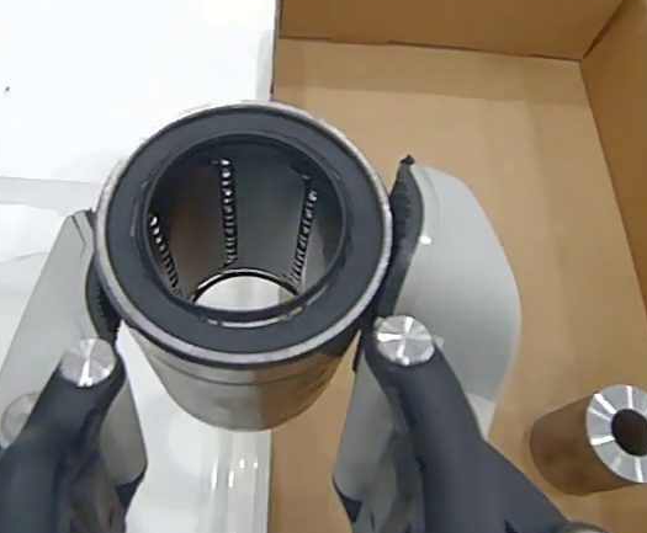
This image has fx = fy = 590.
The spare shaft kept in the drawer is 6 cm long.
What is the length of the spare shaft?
6 cm
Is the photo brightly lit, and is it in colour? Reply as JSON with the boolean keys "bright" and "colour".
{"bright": true, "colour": true}
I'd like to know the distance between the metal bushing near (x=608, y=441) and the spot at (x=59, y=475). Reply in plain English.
About 22.5cm apart.
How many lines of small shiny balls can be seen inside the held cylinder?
Three lines of small balls can be seen.
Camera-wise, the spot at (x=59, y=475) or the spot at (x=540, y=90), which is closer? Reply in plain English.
That's the spot at (x=59, y=475).
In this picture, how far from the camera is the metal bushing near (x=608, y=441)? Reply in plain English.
The camera is 24.1cm from the metal bushing near (x=608, y=441).
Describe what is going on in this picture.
A gripper is holding a hollow metal cylinder with a dark ring around its open end. Below it is an open cardboard box with a smaller metal cylinder inside, and a white surface lies to the left.
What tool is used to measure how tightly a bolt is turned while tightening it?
A torque wrench
